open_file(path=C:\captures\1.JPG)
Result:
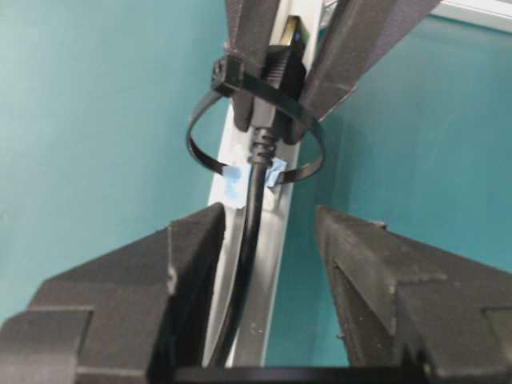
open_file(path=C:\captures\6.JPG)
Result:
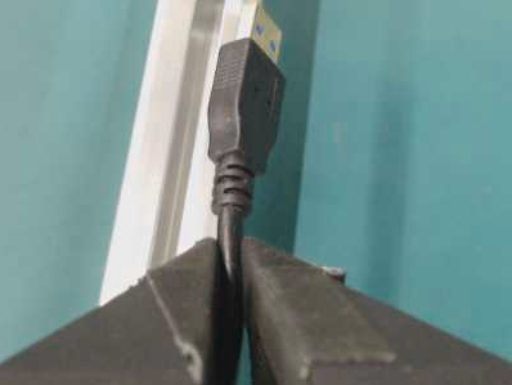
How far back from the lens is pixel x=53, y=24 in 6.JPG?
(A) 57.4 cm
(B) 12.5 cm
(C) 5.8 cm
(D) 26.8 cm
D

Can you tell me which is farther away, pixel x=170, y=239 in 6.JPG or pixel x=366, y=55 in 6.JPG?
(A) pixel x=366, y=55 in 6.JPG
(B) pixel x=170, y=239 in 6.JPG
A

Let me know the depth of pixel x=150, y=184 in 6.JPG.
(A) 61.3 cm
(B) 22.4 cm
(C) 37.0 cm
B

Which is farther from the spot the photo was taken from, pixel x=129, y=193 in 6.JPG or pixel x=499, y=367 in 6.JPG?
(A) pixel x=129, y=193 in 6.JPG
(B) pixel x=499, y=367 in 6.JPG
A

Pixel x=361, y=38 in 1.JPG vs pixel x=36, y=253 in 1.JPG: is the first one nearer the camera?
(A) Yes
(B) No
A

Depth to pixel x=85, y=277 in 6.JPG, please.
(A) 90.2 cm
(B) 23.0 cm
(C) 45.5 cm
B

